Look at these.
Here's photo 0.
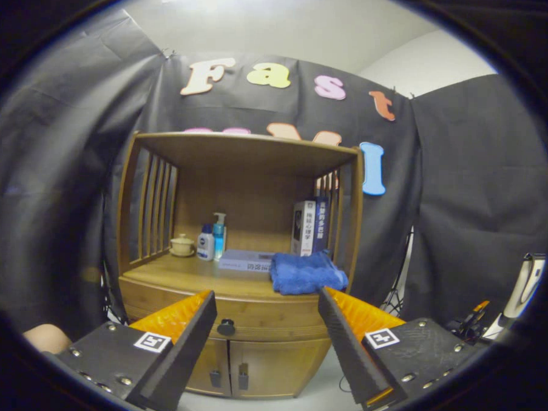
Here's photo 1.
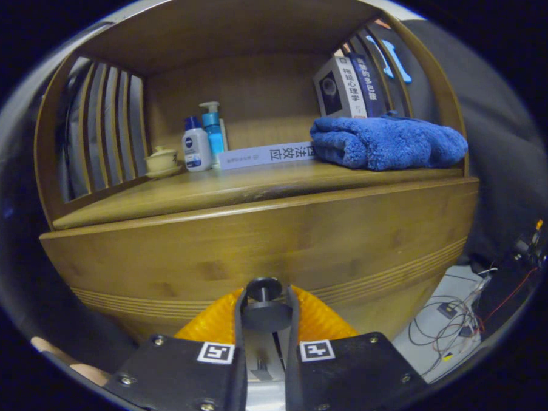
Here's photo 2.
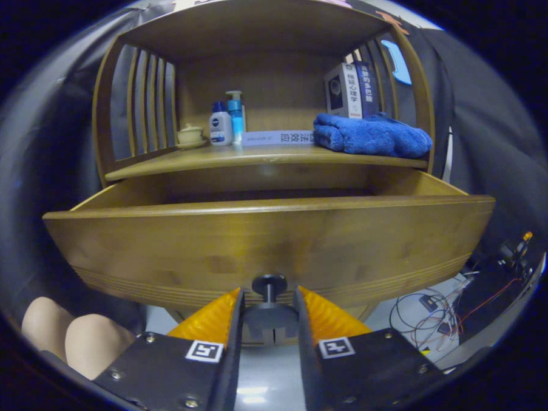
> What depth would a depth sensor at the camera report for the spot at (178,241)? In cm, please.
13.5 centimeters
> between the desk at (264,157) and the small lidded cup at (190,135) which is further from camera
the small lidded cup
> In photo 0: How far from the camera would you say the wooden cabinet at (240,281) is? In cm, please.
46.1 centimeters
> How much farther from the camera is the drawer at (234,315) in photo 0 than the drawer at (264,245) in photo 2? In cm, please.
21.7 centimeters
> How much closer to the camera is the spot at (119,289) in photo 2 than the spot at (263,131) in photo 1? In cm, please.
31.6 centimeters
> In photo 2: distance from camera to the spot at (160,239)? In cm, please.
13.4 centimeters
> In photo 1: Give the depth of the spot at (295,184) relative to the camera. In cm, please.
15.0 centimeters
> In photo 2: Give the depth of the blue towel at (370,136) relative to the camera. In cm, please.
23.6 centimeters
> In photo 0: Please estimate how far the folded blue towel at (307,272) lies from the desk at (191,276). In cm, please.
29.1 centimeters
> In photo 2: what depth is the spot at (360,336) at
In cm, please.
6.3 centimeters
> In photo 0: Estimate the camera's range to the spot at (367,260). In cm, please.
88.9 centimeters
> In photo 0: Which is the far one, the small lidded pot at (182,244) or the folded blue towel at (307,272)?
the small lidded pot
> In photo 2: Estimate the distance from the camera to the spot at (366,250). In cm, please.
14.4 centimeters
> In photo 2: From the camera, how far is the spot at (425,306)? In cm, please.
67.8 centimeters
